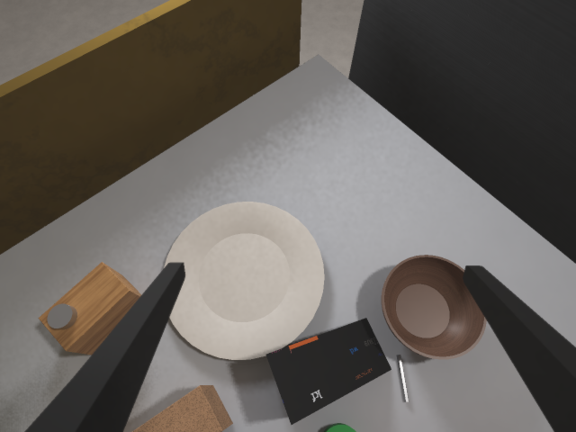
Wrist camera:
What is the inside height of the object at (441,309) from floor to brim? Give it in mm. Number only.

44

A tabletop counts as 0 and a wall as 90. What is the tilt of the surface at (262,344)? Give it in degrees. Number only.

10

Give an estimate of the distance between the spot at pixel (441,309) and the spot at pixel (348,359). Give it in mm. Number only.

159

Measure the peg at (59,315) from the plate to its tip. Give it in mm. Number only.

12

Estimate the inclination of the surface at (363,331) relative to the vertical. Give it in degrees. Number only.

55

